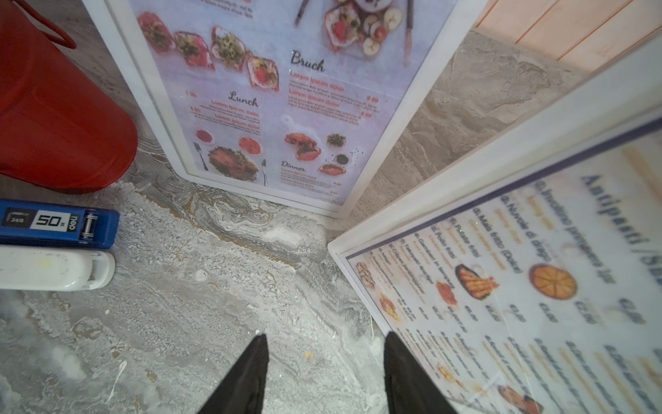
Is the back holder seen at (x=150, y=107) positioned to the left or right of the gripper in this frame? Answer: Left
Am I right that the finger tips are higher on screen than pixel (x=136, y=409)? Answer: Yes
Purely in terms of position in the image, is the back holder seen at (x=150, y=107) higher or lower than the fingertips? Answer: Higher
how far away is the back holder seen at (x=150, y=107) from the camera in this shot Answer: 15.0 cm
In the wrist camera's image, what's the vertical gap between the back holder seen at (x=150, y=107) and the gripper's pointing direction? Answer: 7.7 cm up
